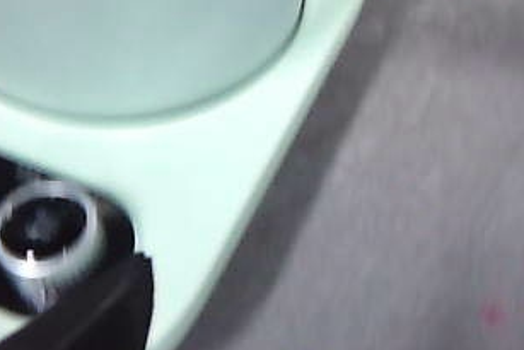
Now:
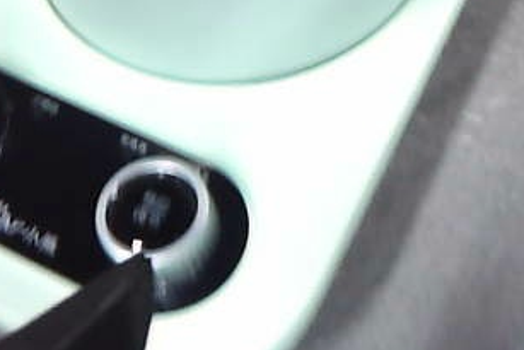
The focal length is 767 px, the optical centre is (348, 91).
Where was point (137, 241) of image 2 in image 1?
[30, 252]
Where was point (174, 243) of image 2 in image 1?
[63, 253]
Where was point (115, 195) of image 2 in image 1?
[9, 216]
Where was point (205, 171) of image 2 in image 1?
[94, 194]
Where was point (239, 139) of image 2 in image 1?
[127, 168]
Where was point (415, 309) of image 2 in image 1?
[291, 327]
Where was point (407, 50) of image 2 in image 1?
[280, 92]
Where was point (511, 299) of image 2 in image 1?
[377, 314]
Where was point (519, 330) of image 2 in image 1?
[384, 341]
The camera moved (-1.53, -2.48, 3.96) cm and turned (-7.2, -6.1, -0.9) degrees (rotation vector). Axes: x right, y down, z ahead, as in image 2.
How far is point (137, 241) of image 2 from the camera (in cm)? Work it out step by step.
Same point in image 1: (30, 252)
Lens distortion: small
Corrected for the turn = (30, 252) rotated by (7.2, 6.1, 0.9) degrees = (125, 145)
Shift in y = 145 - 241 = -96 px
Pixels from centre = 145 - 91 = 54 px
Depth = (focal length × move down - pixels from centre × move ahead) / shift = (767 × (-2.48) - 54 × 3.96) / (-96) = (-1902.16 - 213.84) / (-96) = -2116 / (-96) = 22.0 cm
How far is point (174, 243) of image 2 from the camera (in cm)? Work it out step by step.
Same point in image 1: (63, 253)
Lens distortion: small
Corrected for the turn = (63, 253) rotated by (7.2, 6.1, 0.9) degrees = (155, 147)
Shift in y = 147 - 243 = -96 px
Pixels from centre = 147 - 91 = 56 px
Depth = (focal length × move down - pixels from centre × move ahead) / shift = (767 × (-2.48) - 56 × 3.96) / (-96) = (-1902.16 - 221.76) / (-96) = -2123.92 / (-96) = 22.1 cm
